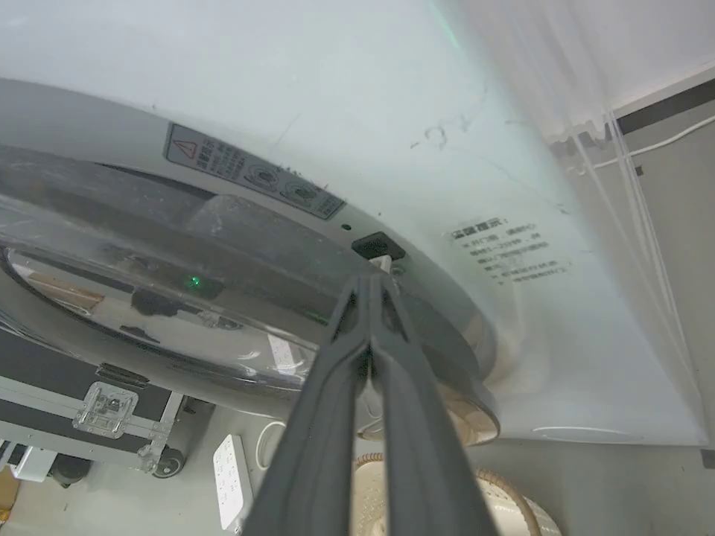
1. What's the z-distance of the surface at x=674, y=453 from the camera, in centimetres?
41.7
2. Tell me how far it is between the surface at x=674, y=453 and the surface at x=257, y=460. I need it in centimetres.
85.4
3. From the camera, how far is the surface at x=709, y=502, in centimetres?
37.6
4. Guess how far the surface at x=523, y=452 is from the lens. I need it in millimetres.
537
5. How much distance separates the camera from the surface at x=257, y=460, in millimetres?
928
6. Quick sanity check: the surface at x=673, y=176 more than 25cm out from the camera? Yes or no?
yes
